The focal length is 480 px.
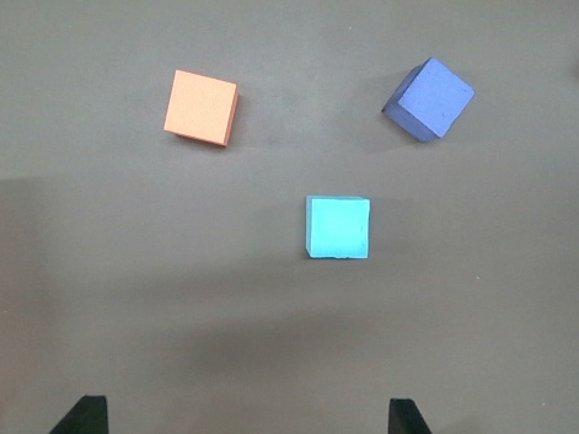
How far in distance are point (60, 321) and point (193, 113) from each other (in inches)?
11.24

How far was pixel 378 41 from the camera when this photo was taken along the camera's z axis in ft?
1.76

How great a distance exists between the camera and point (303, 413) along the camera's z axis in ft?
1.85

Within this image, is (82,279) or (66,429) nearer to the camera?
(66,429)

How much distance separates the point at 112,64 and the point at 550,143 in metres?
0.51

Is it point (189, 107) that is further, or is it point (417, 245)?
point (417, 245)

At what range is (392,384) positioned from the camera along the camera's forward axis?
57.0cm

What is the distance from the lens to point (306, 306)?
0.56 meters

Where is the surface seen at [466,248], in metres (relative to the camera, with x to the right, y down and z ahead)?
(0.208, 0.038, 0.563)

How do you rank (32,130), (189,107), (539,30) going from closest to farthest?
(189,107) < (32,130) < (539,30)

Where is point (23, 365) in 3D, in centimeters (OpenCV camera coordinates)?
(-30.7, 17.2, 53.6)

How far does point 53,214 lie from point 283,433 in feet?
1.21

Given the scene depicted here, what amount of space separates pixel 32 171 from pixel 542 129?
58.1 cm

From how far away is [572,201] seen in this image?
22.37 inches

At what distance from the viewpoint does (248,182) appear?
53.7 centimetres

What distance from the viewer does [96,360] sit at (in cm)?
54.2

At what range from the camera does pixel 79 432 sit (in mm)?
126

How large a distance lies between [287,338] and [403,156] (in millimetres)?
250

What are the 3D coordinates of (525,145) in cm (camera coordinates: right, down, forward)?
(27.4, -8.3, 55.8)

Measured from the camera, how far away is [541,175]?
0.56 metres

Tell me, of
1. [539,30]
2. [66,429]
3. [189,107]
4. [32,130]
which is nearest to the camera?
[66,429]

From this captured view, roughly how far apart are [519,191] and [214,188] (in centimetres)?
35.5

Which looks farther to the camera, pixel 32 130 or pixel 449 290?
pixel 449 290
